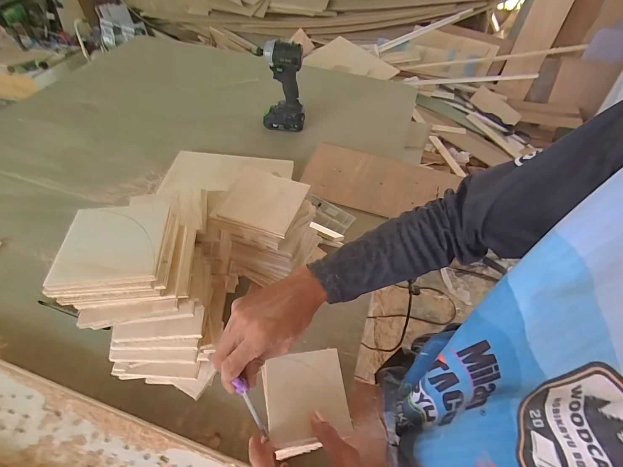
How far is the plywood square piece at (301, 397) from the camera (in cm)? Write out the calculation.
Edges: (289, 353), (309, 451)
Physical size: about 13.0 cm
Apparent size = sqrt((309 - 289)^2 + (451 - 353)^2) = 100 px
Focal length: about 300 px
Depth = focal length * physical size / apparent size = 300 * 13.0 / 100 = 39.0 cm
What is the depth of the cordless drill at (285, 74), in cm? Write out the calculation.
Edges: (278, 39), (281, 130)
Physical size: about 26.4 cm
Apparent size = sqrt((281 - 278)^2 + (130 - 39)^2) = 91 px
Depth = focal length * physical size / apparent size = 300 * 26.4 / 91 = 87.0 cm
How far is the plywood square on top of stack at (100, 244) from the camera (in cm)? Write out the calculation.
Edges: (55, 256), (173, 246)
Physical size: about 12.6 cm
Apparent size = sqrt((173 - 55)^2 + (256 - 246)^2) = 118 px
Depth = focal length * physical size / apparent size = 300 * 12.6 / 118 = 32.0 cm
